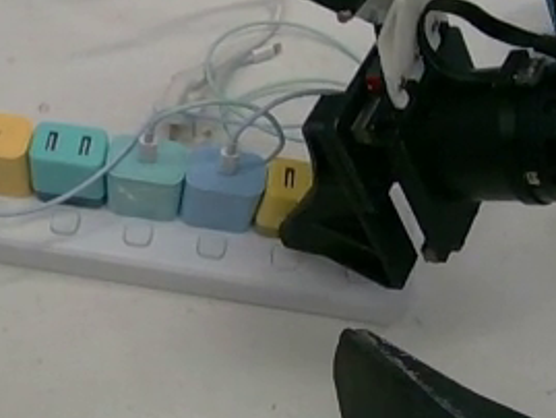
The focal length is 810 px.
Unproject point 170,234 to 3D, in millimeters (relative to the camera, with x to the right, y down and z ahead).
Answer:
(-61, 15, 450)

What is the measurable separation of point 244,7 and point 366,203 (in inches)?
10.83

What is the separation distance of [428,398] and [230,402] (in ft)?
1.122

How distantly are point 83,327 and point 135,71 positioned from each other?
18.8cm

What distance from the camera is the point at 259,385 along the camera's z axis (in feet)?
1.468

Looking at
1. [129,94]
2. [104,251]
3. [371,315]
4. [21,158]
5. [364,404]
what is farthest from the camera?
[129,94]

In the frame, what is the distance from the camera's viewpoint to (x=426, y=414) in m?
0.108

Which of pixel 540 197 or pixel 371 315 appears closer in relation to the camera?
pixel 540 197

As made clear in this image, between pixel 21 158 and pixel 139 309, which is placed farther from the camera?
pixel 139 309

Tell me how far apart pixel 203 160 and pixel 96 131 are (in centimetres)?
5.9

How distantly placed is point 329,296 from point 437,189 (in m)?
0.117

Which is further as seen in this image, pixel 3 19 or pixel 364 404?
pixel 3 19

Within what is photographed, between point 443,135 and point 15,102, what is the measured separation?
296 mm

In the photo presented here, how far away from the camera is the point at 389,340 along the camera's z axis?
477 millimetres

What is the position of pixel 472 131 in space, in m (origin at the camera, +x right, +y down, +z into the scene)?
(0.075, -0.030, 0.333)

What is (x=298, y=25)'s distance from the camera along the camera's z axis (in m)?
0.585

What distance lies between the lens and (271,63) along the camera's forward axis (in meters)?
0.565

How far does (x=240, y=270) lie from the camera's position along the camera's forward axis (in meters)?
0.448

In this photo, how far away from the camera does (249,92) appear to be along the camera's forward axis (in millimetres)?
548

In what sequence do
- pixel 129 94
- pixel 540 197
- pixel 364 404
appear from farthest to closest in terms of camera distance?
pixel 129 94
pixel 540 197
pixel 364 404

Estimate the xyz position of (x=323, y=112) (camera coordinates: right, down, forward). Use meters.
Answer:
(0.018, -0.040, 0.341)

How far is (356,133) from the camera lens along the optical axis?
0.343m

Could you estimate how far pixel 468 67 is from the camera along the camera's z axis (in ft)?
1.193
